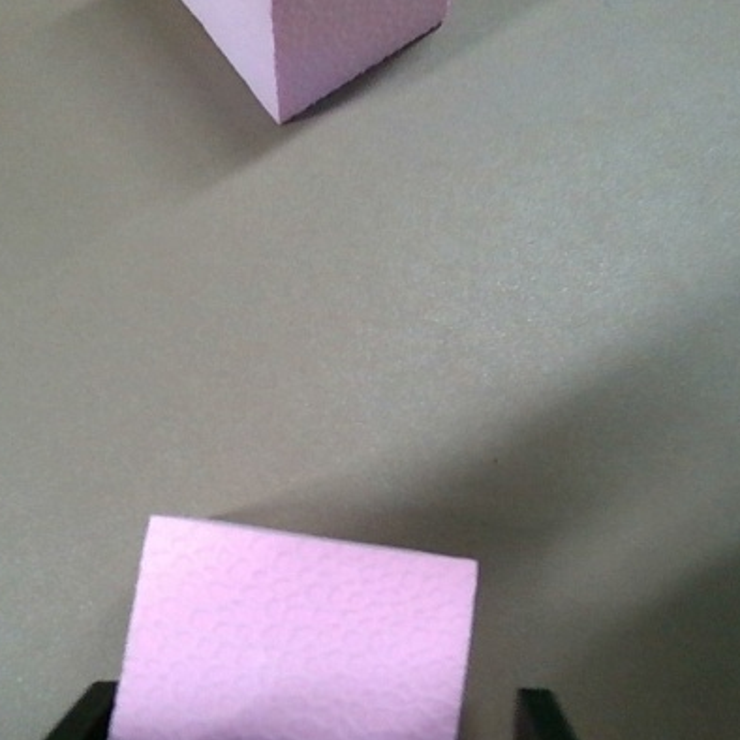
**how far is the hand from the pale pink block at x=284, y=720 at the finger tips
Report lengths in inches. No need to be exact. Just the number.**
2

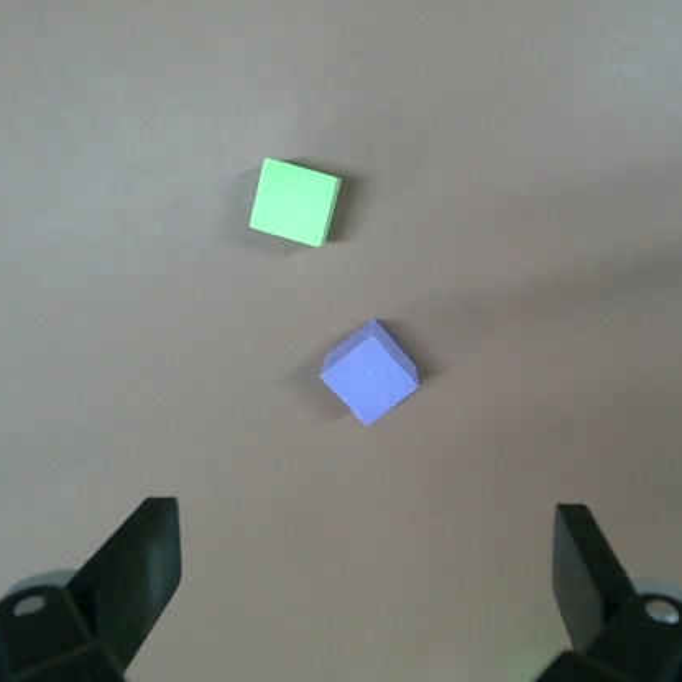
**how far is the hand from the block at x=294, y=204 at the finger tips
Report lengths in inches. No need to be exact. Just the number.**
15

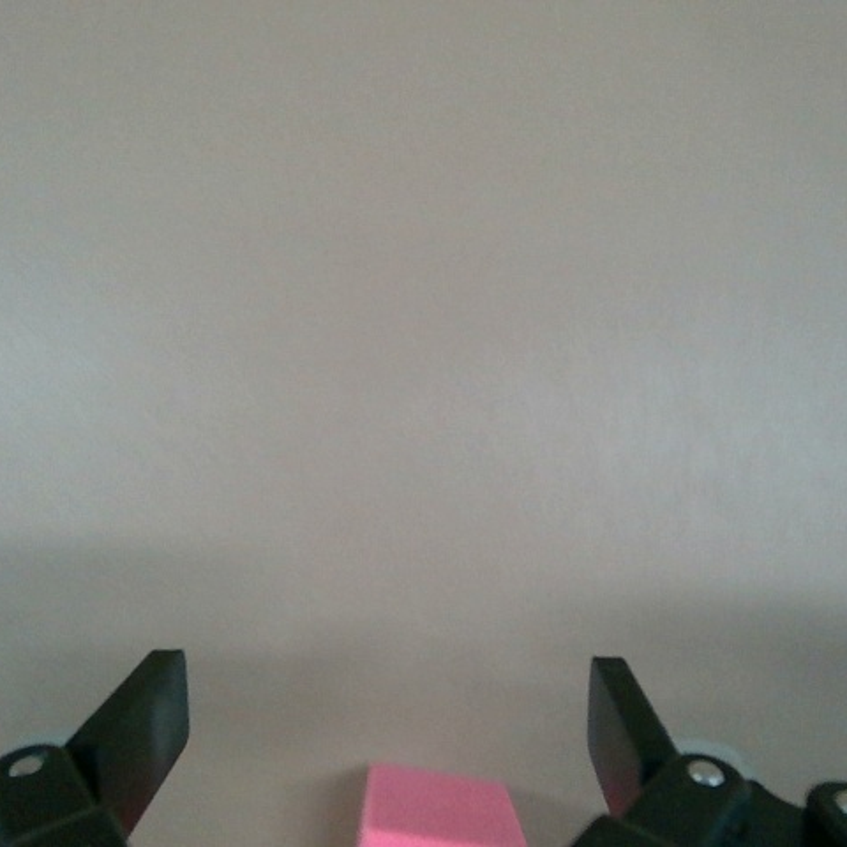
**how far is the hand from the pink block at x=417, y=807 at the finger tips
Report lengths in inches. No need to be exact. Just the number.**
5

